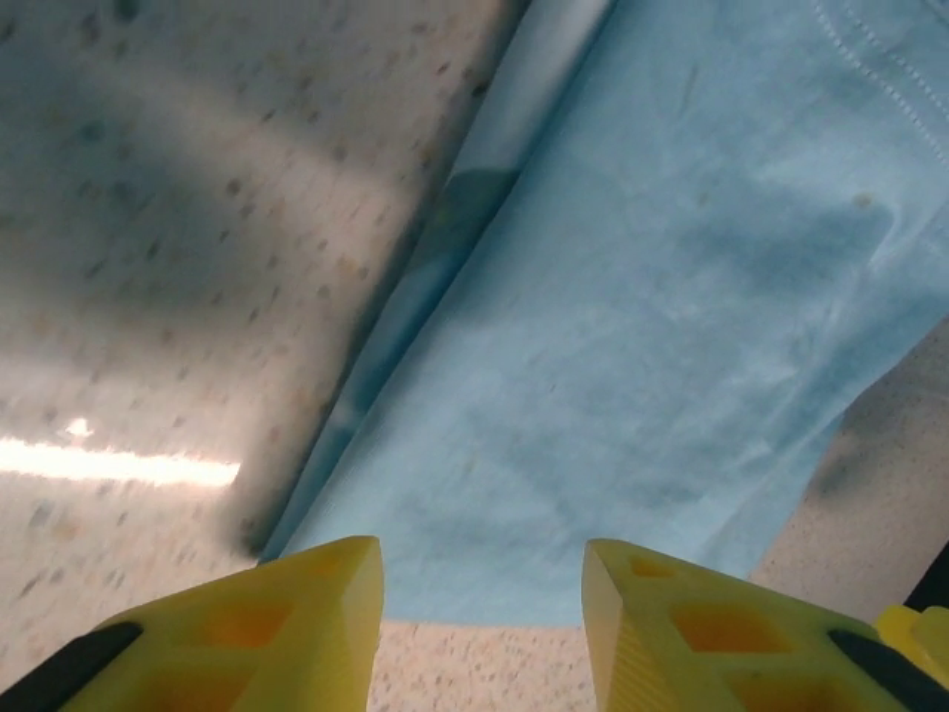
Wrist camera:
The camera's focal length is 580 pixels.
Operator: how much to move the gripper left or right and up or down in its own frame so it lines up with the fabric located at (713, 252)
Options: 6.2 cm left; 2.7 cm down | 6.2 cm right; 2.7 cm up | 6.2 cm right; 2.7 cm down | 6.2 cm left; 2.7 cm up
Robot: 6.2 cm right; 2.7 cm up
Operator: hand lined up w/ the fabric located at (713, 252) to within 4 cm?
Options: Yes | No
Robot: No
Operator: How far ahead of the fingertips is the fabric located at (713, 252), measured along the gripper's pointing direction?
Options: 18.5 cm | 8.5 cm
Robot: 8.5 cm
